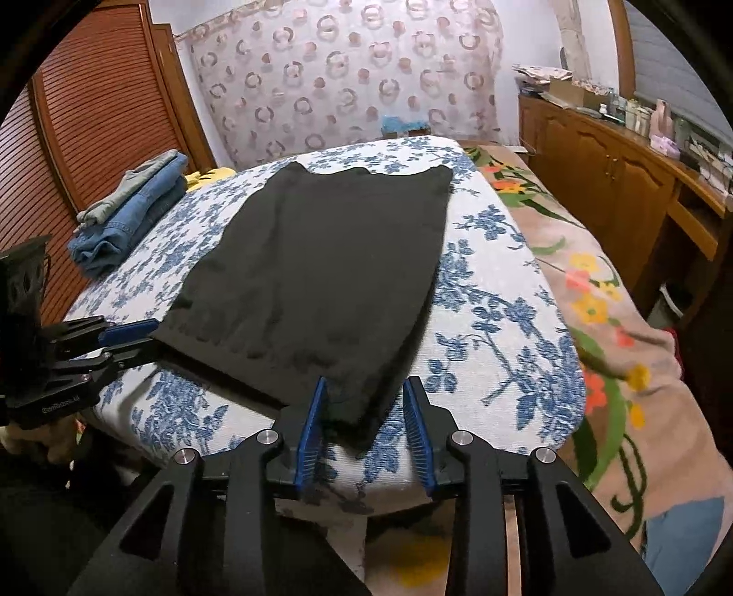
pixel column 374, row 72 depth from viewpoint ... 151.6 cm.
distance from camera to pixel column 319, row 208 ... 28.1 cm.
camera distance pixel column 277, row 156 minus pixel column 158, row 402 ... 190.0 cm.
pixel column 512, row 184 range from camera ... 84.7 cm.
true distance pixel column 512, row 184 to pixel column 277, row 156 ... 193.4 cm.
